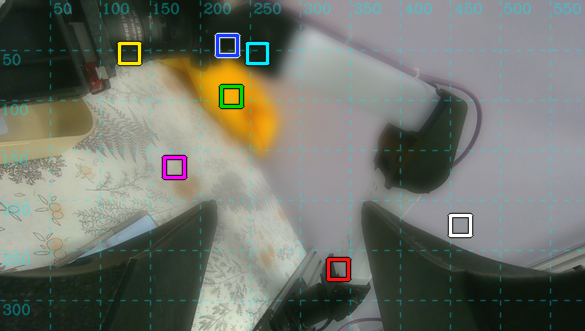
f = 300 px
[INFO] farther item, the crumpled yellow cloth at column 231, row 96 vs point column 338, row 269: The crumpled yellow cloth at column 231, row 96.
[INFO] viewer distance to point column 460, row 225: 30 in.
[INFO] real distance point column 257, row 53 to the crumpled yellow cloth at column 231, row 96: 19 in.
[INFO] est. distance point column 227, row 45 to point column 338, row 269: 15 in.
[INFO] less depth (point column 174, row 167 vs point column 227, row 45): Point column 227, row 45.
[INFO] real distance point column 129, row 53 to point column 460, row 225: 32 in.
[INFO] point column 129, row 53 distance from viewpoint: 10 in.
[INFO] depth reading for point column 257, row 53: 11 in.
